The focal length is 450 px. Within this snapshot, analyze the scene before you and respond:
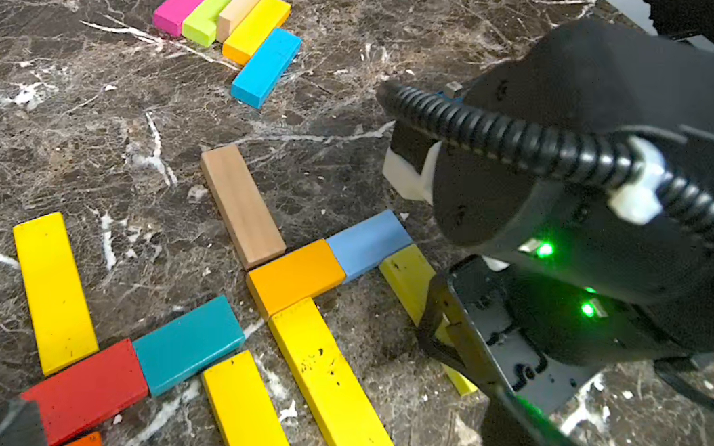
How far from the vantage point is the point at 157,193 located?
0.309 m

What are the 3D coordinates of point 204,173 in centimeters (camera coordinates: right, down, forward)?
(-11.4, -3.4, 32.4)

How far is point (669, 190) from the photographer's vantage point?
111mm

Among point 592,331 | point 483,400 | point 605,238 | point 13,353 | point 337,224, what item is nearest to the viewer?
point 605,238

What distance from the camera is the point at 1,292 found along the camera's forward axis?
0.244 metres

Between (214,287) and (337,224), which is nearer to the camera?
(214,287)

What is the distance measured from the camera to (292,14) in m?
0.456

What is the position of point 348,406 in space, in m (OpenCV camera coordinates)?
(-0.009, 0.096, 0.280)

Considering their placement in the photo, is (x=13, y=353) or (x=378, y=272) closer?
(x=13, y=353)

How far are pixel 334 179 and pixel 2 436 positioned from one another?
30.5 cm

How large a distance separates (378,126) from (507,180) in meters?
0.301

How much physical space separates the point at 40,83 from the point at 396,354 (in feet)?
1.085

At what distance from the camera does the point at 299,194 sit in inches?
13.83

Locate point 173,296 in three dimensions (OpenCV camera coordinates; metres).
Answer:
(-0.119, 0.044, 0.282)

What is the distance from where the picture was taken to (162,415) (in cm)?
25.2

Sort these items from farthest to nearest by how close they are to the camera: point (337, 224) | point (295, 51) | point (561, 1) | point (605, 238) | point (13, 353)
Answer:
point (561, 1), point (295, 51), point (337, 224), point (13, 353), point (605, 238)

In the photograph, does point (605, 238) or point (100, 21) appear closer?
point (605, 238)

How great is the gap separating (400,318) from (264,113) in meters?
0.186

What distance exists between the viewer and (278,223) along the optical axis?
0.333 metres

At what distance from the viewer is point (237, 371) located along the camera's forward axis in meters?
0.264

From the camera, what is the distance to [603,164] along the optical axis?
10.8 cm

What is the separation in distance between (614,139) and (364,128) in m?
0.308

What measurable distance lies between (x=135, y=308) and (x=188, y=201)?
3.17 inches
